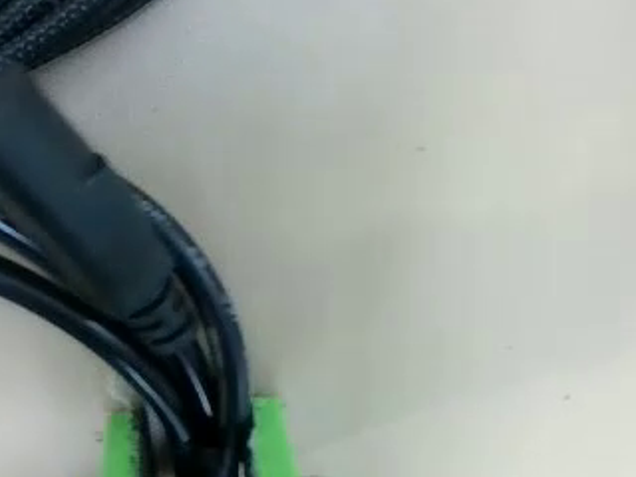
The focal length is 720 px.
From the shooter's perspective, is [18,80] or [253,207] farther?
[253,207]

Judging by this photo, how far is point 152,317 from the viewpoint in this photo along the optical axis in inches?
4.98

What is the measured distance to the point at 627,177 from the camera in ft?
0.51

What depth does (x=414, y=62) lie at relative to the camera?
136 mm

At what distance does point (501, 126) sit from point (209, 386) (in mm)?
79

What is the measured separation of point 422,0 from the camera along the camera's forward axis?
5.19 inches

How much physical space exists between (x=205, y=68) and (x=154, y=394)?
0.206ft

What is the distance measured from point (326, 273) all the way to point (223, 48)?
0.05 metres

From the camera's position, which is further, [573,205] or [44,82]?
[573,205]

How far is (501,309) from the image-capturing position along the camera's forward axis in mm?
159

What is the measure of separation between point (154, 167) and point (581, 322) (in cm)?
10.5

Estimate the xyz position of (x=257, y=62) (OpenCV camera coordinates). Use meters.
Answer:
(-0.011, -0.032, 0.130)

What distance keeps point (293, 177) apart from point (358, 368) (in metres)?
0.05

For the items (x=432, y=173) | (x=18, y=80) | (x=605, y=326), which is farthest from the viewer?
(x=605, y=326)

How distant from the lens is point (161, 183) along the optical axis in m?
0.13

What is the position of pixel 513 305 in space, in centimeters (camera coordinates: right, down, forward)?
(4.5, 1.5, 16.0)

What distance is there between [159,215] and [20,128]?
4.1 centimetres

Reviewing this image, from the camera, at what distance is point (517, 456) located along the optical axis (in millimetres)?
177

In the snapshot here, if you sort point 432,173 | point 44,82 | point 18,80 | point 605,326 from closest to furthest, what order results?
1. point 18,80
2. point 44,82
3. point 432,173
4. point 605,326

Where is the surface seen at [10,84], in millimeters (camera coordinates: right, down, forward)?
(-42, -22, 92)

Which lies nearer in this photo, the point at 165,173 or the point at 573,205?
the point at 165,173

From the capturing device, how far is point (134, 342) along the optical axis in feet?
0.44

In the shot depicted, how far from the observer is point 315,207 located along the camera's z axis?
0.465 ft
